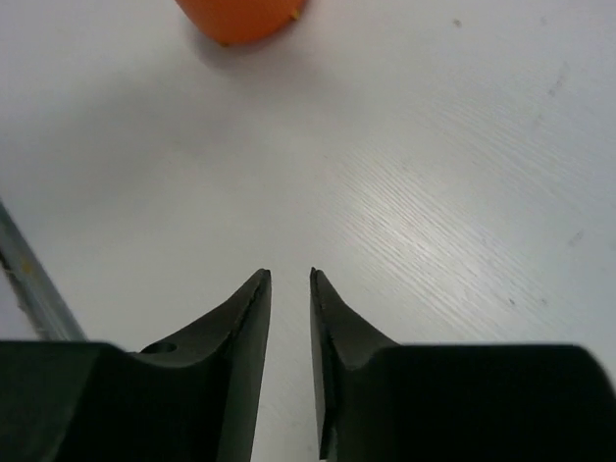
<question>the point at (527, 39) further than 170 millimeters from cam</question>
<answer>yes</answer>
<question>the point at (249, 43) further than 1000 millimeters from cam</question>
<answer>no</answer>
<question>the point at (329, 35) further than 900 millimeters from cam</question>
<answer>no</answer>
